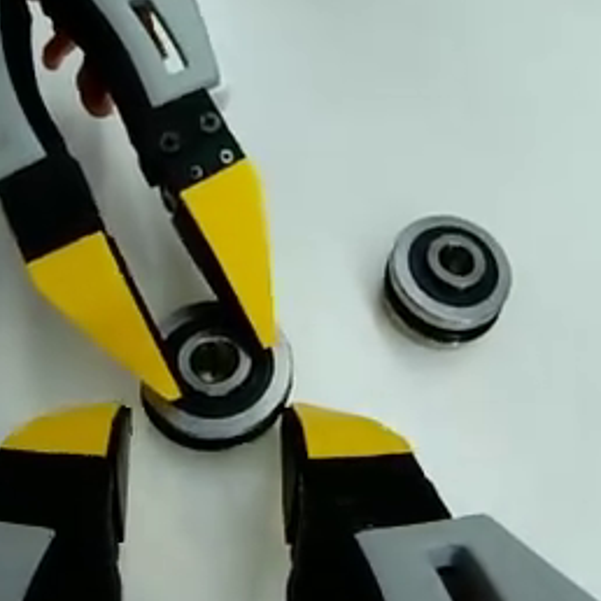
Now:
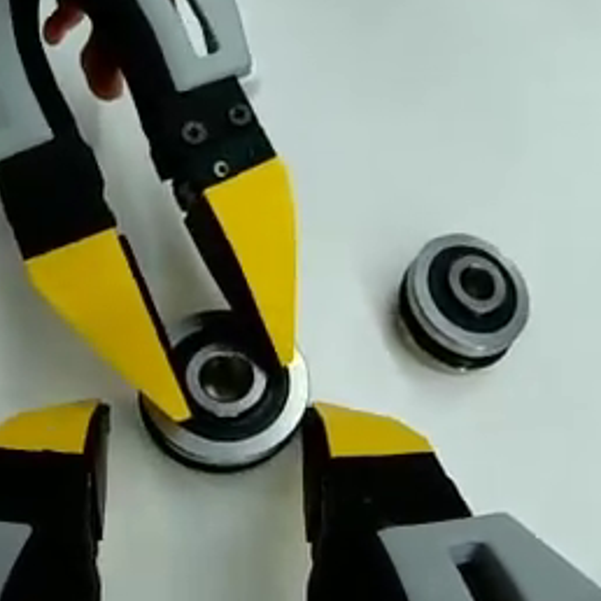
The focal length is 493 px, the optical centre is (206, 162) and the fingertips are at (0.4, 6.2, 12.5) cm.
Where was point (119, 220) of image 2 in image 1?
[109, 224]
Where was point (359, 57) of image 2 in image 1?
[341, 54]
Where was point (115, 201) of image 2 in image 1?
[111, 208]
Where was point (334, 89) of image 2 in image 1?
[316, 87]
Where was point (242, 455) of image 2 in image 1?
[231, 430]
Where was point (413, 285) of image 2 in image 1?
[394, 266]
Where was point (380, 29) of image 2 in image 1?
[362, 25]
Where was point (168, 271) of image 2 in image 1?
[164, 268]
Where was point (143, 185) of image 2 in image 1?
[139, 192]
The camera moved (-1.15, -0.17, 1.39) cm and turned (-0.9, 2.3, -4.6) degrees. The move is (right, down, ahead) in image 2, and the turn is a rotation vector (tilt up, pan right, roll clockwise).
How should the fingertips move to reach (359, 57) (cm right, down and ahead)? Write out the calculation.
In image 1: (341, 54)
Lens distortion: small
Corrected for the turn = (341, 54) rotated by (0.9, -2.3, 4.6) degrees = (329, 57)
Shift in x = 329 - 359 = -30 px
Pixels from centre = 329 - 206 = 123 px
Depth = (focal length * move right - pixels from centre * move ahead) / shift = (493 * (-1.15) - 123 * 1.39) / (-30) = (-566.95 - 170.97) / (-30) = -737.92 / (-30) = 24.6 cm
Right of the camera ≈ 8.1 cm
Down from the camera ≈ -5.5 cm
From the fingertips = (right, down, depth) - fingertips = (8.1, -5.5, 24.6) - (0.4, 6.2, 12.5) = (7.7, -11.7, 12.1) cm
Is that point where the fingertips would close? no
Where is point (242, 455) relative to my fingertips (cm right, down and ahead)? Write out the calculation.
In image 1: (231, 430)
Lens distortion: too large to triangulate
Estimated depth ≈ 10.1 cm
Right of the camera ≈ 0.9 cm
Down from the camera ≈ 6.9 cm
From the fingertips = (right, down, depth) - fingertips = (0.9, 6.9, 10.1) - (0.4, 6.2, 12.5) = (0.5, 0.7, -2.4) cm
Is that point where the fingertips would close? yes
